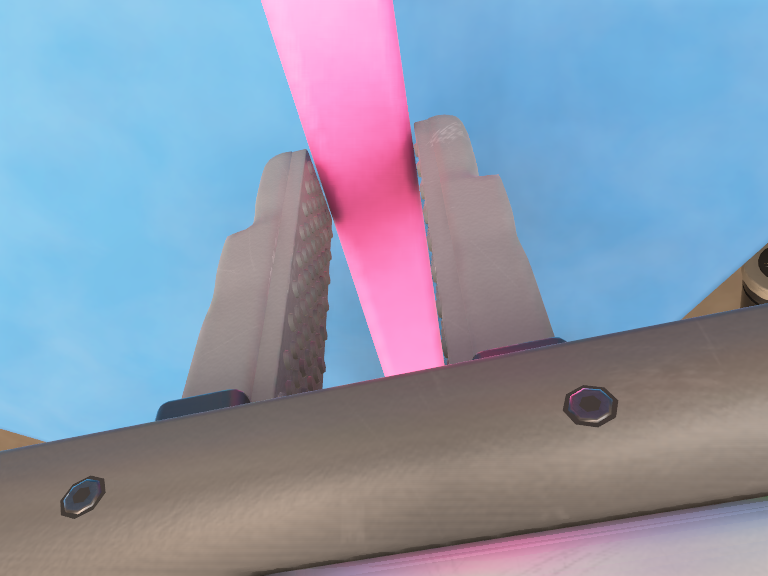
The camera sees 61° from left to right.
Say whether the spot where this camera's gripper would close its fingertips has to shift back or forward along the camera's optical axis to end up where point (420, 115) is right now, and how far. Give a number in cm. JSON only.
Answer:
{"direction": "forward", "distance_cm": 6.8}

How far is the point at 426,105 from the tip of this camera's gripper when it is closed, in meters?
0.076

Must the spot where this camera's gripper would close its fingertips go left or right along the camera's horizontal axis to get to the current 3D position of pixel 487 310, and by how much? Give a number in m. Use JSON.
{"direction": "right", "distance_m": 0.017}

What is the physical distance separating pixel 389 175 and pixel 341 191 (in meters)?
0.011

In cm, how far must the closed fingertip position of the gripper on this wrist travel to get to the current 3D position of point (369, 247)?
2.2

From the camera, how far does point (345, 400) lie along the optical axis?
0.221 ft

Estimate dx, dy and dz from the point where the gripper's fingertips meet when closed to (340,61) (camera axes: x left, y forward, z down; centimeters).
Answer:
(0.5, -3.2, -1.4)

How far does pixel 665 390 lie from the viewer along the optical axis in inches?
2.32

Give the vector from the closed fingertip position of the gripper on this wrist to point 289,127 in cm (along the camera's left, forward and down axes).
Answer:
(2.9, 7.0, -2.7)

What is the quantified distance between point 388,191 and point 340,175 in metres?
0.014

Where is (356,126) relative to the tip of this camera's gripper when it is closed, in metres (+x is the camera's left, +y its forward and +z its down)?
(0.002, -0.019, -0.006)

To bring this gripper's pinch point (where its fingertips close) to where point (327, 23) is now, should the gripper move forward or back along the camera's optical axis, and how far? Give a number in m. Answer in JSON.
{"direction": "back", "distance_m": 0.039}

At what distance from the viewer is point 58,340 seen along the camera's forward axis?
0.919 feet

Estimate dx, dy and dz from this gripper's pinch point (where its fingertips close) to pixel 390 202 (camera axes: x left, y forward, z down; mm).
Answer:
(-5, 3, 6)

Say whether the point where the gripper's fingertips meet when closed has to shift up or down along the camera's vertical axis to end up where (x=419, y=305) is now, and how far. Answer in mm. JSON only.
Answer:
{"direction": "down", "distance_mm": 32}

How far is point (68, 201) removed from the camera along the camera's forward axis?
0.778ft

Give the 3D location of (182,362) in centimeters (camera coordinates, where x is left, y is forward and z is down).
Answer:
(8.9, 29.0, 3.3)

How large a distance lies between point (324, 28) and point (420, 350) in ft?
0.413

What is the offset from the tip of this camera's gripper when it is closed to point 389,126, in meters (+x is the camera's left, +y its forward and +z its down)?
(-0.004, -0.016, -0.007)

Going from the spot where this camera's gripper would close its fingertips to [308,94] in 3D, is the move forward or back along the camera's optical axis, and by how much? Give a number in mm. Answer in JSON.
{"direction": "back", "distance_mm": 28}
